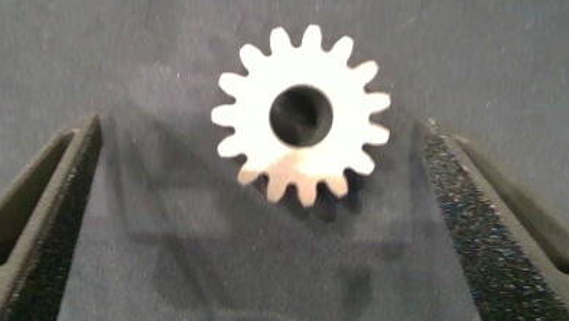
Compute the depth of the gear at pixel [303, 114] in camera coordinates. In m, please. about 0.132m
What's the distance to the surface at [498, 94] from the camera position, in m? about 0.143m
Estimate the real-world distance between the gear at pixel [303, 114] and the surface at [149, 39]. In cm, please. about 4.8cm
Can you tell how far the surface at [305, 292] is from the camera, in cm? about 14.1cm
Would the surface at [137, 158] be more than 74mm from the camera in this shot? yes
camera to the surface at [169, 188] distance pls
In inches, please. about 5.2in
